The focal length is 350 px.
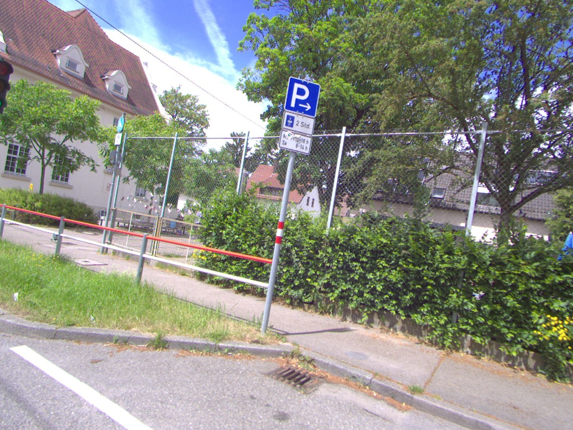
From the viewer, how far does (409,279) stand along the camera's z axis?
215 inches

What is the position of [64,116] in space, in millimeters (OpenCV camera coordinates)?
(-8810, -3766, 14528)

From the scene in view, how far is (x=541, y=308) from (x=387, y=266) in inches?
82.9

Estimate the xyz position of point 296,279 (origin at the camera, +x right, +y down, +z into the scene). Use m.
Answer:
(0.18, 1.15, 6.48)

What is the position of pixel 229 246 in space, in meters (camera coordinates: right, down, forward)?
(-1.17, 0.64, 7.37)

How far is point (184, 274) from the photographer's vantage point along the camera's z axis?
26.5 ft

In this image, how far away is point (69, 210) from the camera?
51.3 feet

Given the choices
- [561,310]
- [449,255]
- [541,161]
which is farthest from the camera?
[541,161]

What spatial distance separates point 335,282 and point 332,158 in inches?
515

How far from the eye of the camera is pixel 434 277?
5.25 meters

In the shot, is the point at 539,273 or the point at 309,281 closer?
the point at 539,273

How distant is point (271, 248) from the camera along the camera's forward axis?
6.90 meters

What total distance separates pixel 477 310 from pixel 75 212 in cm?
1625

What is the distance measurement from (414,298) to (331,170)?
54.4 feet

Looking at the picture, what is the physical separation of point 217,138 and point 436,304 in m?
5.71

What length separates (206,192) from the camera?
25.1 m

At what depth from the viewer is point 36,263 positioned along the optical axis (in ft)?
19.3

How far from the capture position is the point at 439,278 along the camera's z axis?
5.25 m

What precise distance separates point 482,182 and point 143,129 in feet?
60.4

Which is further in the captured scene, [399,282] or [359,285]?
[359,285]

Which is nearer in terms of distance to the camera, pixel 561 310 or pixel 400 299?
pixel 561 310

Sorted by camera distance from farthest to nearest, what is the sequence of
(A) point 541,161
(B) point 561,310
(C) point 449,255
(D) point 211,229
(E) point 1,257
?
(D) point 211,229 → (E) point 1,257 → (A) point 541,161 → (C) point 449,255 → (B) point 561,310

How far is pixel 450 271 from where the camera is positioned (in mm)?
5164
